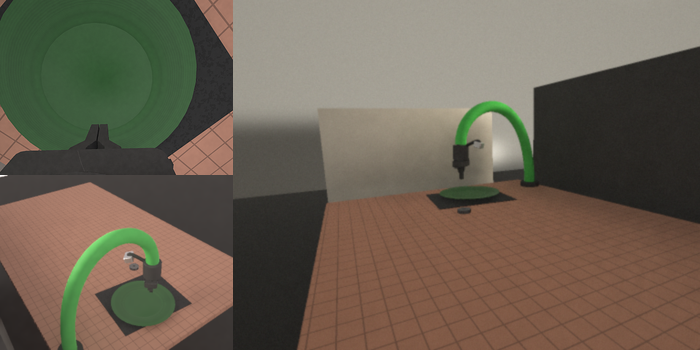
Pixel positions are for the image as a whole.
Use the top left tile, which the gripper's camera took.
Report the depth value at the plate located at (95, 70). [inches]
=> 7.9 inches, roughly.
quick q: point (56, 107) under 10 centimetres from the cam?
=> No
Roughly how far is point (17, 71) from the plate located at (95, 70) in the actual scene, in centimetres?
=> Around 9.7 centimetres.
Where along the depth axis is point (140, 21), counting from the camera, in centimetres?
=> I'd estimate 17.9 centimetres.
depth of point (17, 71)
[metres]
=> 0.189 metres.
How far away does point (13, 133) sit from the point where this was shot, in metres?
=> Somewhere near 0.229 metres.
